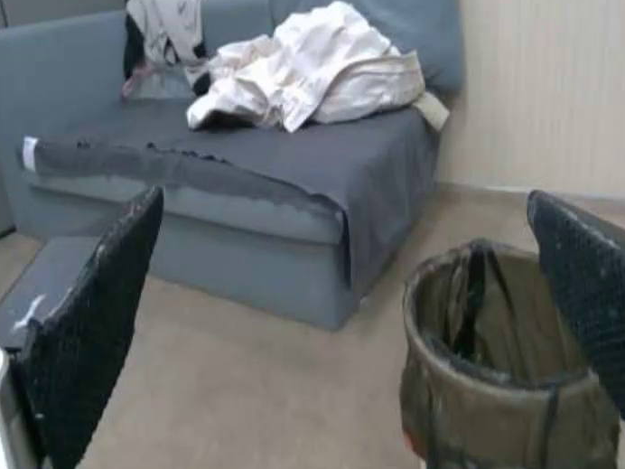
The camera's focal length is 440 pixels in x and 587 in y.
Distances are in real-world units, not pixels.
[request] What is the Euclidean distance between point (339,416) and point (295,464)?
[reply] 11 centimeters
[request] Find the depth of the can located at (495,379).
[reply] 46 centimeters
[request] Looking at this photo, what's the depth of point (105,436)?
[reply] 81 centimeters
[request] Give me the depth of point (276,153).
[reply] 101 centimeters
